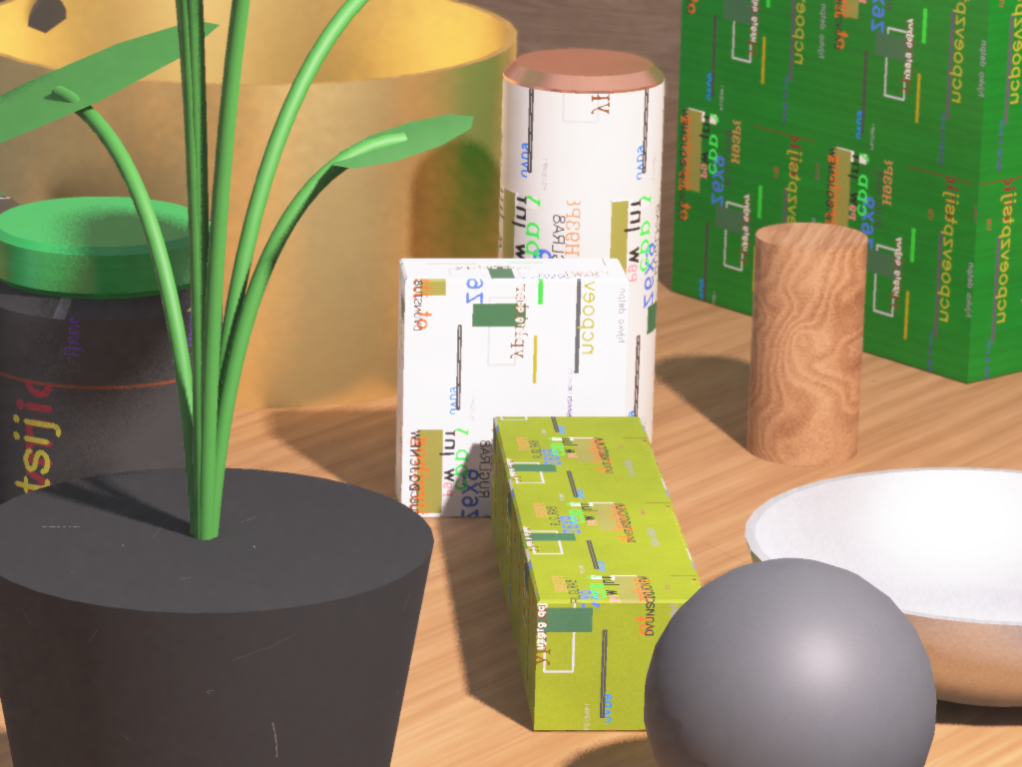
<question>Which object has the greater depth, the cylinder at x=806, y=344 or the box at x=585, y=564? Use a full sentence.</question>
<answer>Of the cylinder at x=806, y=344 and the box at x=585, y=564, the more distant from the viewpoint is the cylinder.</answer>
<question>I'm trying to figure out if the point at x=584, y=710 or the point at x=746, y=184 is closer to the camera. Which? Use a full sentence.</question>
<answer>In this photo, of the point at x=584, y=710 and the point at x=746, y=184, the one closer to the camera is the point at x=584, y=710.</answer>
<question>Which has the lower depth value, the point at x=738, y=413 or the point at x=995, y=644? Use a full sentence.</question>
<answer>Depth-wise, of the point at x=738, y=413 and the point at x=995, y=644, the nearer is the point at x=995, y=644.</answer>
<question>What's the camera depth reading for the point at x=599, y=748? Tell me briefly.</question>
<answer>The camera is separated from the point at x=599, y=748 by 1.10m.</answer>
<question>Estimate, in the real 3D scene, the distance from the point at x=746, y=184 to the cylinder at x=806, y=344. Use a full sentence.</question>
<answer>Taking depth into account, the point at x=746, y=184 and the cylinder at x=806, y=344 are 0.19m apart.</answer>
<question>Taking 0.64m as the threshold, is the point at x=1012, y=424 beyond it from the camera? (Y/N)</question>
<answer>Y</answer>
<question>Please compute the straight-line distance between the box at x=585, y=564 and the point at x=1012, y=424. Use a full sentence.</question>
<answer>The direct distance between the box at x=585, y=564 and the point at x=1012, y=424 works out to 0.32m.</answer>
<question>Please report the distance between the lens and the point at x=1020, y=273. Tell me briefly.</question>
<answer>The point at x=1020, y=273 appears at a camera distance of 1.46m.</answer>
